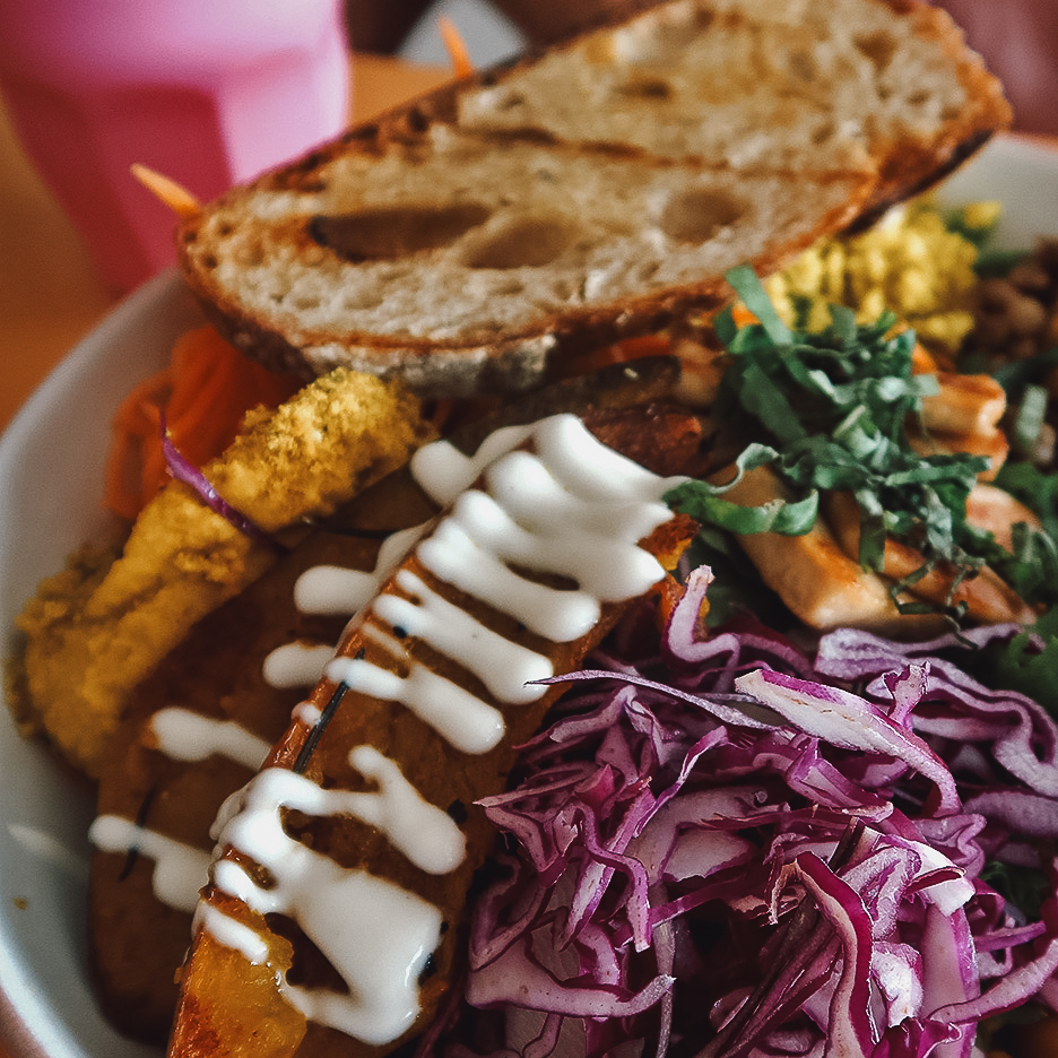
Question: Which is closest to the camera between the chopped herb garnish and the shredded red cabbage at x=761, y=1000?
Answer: Pretty sure it's the shredded red cabbage.

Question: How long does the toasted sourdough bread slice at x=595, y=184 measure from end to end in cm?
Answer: It's 15.5 cm long.

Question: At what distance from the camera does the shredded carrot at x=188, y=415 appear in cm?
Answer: Roughly 28.3 cm.

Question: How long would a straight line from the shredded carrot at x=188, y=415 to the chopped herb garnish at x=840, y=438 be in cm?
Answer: Just about 11.2 cm.

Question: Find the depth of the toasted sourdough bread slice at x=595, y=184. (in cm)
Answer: Depth: 32.0 cm.

